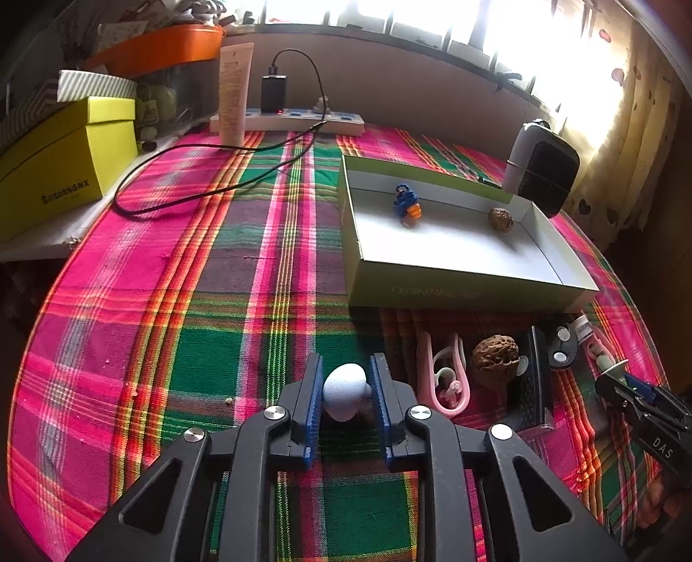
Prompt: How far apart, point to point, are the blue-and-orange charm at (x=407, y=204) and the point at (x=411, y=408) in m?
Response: 0.182 m

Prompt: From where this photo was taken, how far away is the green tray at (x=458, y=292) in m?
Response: 0.150 m

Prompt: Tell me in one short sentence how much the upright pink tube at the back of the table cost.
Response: I can't tell what the tube cost from this photo.

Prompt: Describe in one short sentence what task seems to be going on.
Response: A gripper seems to be picking up small items from a table, likely to put them in the open box.

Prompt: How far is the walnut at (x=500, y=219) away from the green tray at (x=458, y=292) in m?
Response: 0.148 m

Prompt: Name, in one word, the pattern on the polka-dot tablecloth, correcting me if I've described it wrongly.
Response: Plaid

